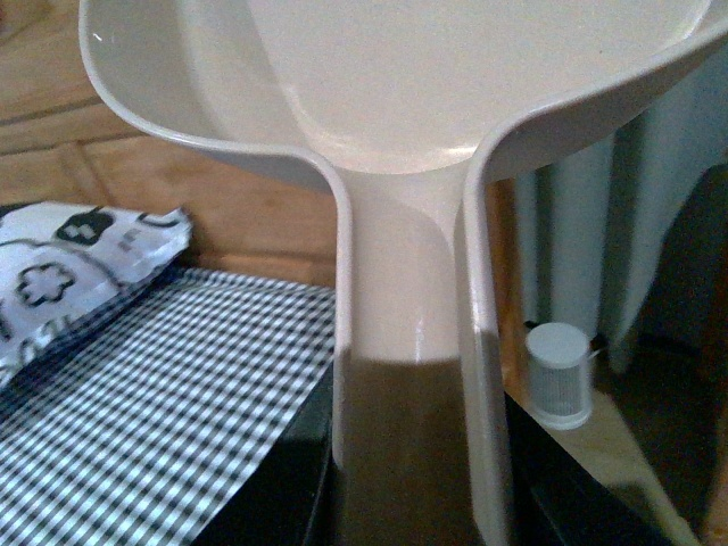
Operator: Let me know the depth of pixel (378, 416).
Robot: Approximately 8.4 cm.
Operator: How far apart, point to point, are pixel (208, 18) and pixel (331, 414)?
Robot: 19.8 cm
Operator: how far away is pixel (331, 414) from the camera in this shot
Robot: Its depth is about 8.2 cm.
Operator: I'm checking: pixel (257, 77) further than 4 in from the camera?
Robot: Yes.
